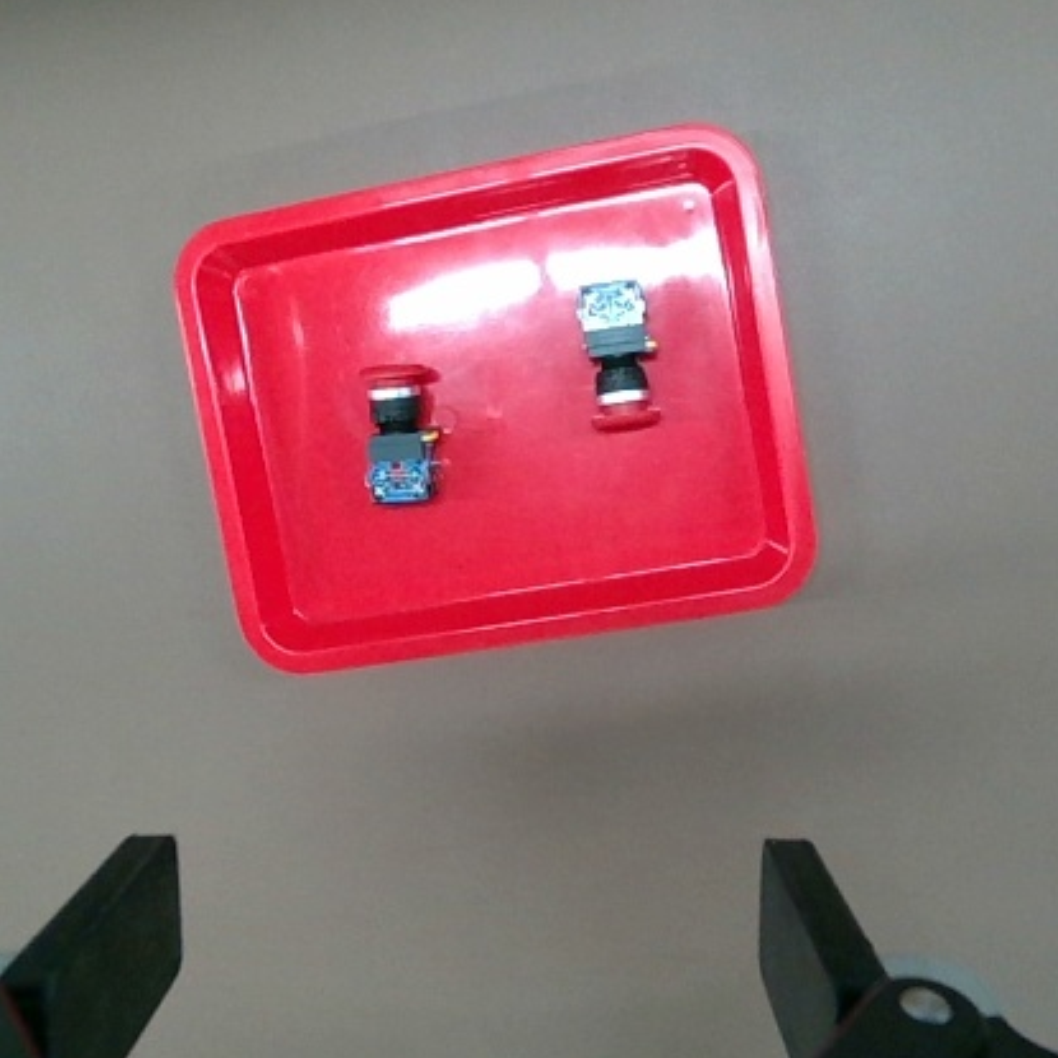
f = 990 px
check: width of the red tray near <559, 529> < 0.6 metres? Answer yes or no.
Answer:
Yes
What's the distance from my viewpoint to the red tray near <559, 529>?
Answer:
Roughly 57.8 centimetres
